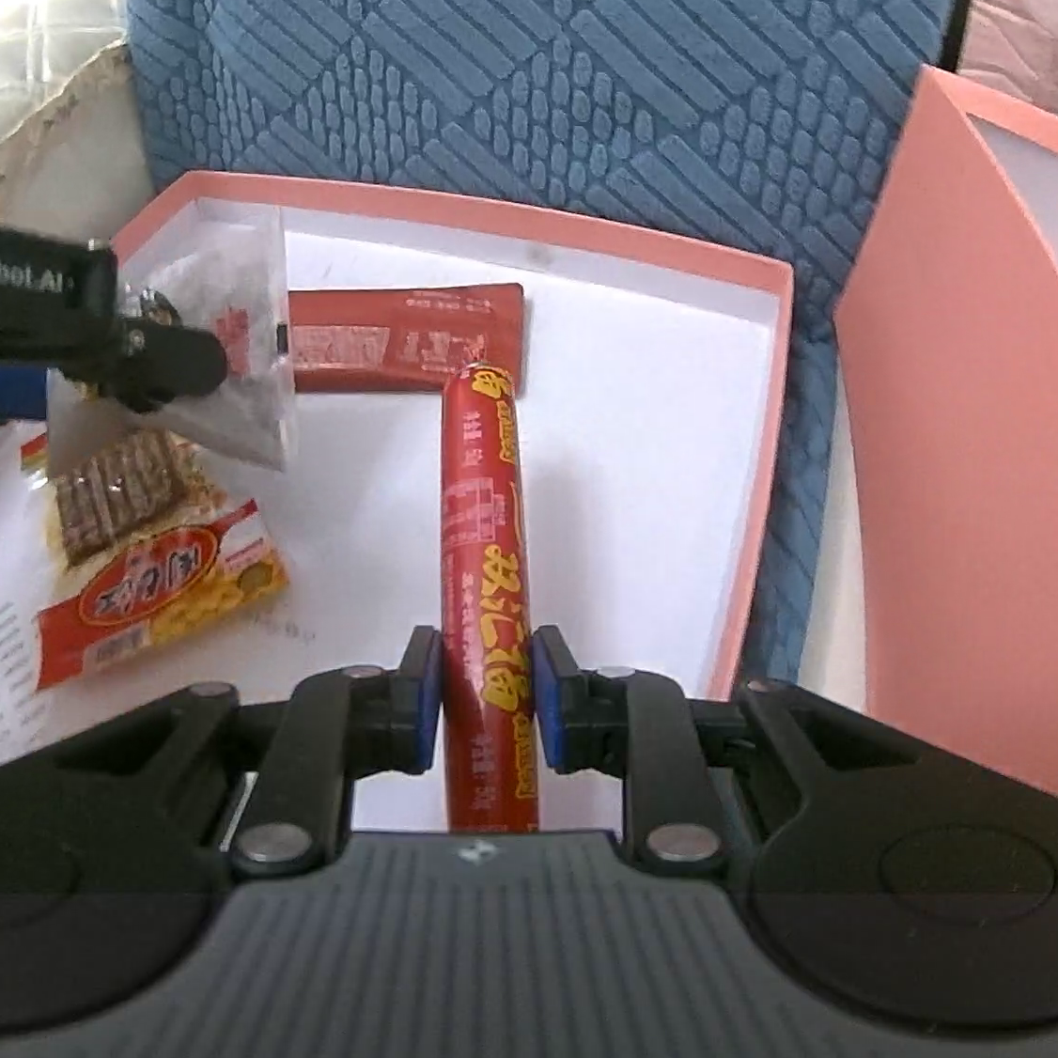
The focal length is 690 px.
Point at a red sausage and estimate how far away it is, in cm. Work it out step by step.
Position in the image: (488, 659)
Edge pixels: (443, 600), (526, 597)
Span in the image = sqrt((526 - 443)^2 + (600 - 597)^2) = 83 px
True span ≈ 1.6 cm
Distance = focal length * true span / span in the image = 690 * 1.6 / 83 = 13.3 cm
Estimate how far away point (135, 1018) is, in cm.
3.3
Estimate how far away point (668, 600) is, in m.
0.196
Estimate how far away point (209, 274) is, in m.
0.170
